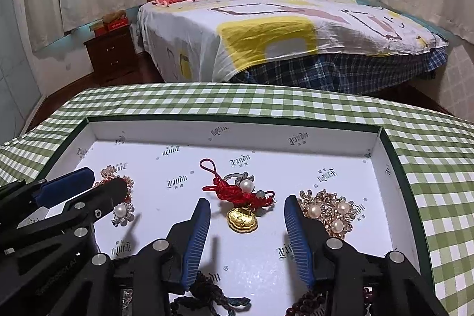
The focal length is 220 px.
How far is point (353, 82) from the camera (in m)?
0.553
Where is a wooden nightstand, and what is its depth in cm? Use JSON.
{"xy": [112, 55], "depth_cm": 157.9}
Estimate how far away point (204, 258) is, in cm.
13.1
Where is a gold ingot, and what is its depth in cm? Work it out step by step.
Pixel: (241, 219)
Edge pixels: (228, 220), (257, 220)
Size in pixels = 257 - 228 = 29 px
True size ≈ 2.1 cm
Distance = focal length * true size / size in pixels = 220 * 2.1 / 29 = 15.9 cm
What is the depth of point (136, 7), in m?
1.600
